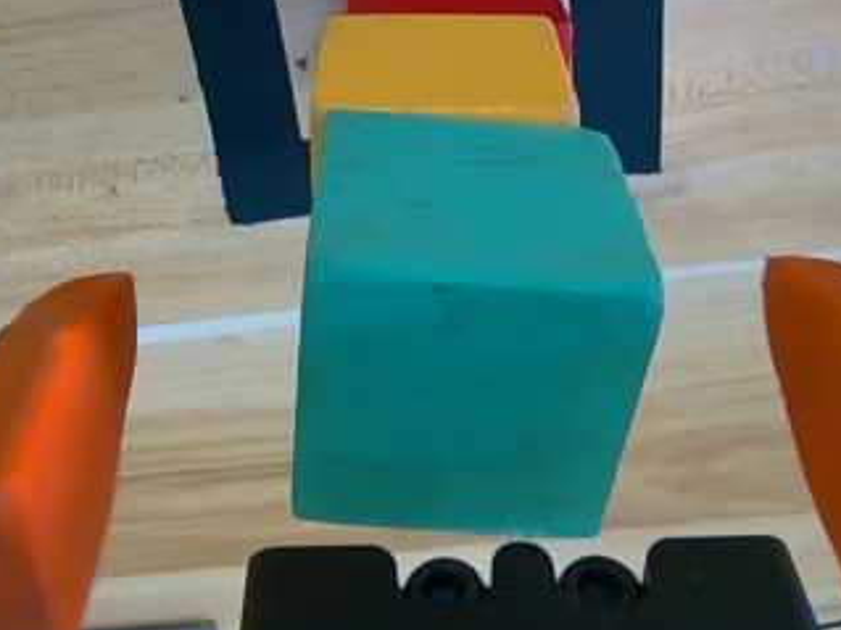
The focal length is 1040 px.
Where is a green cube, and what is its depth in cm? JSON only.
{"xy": [481, 291], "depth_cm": 11.3}
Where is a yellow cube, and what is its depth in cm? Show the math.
Location: (438, 67)
Endpoints: (316, 96), (559, 52)
Span in the image = √((559 − 316)² + (96 − 52)²) = 247 px
True span ≈ 3.9 cm
Distance from the camera = focal length × true span / span in the image = 1040 × 3.9 / 247 = 16.4 cm
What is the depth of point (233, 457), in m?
0.288
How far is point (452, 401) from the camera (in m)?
0.121
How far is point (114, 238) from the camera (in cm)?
25.0
